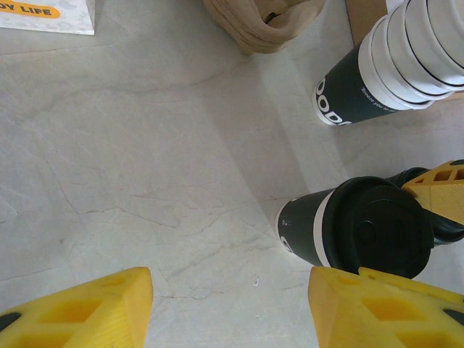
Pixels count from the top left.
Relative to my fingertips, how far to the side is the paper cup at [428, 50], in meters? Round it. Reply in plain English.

To line the gripper up with the paper cup at [428, 50], it needs to move 0.14 m to the right.

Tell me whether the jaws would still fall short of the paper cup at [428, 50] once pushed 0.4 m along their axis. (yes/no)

No

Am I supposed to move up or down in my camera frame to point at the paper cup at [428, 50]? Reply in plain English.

The gripper, to aim squarely at the paper cup at [428, 50], must move in the image up.

